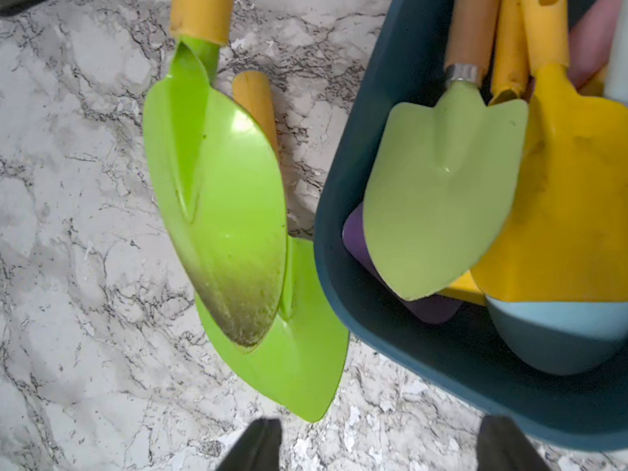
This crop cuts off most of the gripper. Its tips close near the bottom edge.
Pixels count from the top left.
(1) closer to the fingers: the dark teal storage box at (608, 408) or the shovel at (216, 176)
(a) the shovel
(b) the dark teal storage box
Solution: a
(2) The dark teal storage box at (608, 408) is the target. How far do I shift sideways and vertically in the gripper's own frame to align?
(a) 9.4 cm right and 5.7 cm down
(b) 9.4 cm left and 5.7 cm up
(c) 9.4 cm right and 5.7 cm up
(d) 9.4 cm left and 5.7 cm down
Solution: a
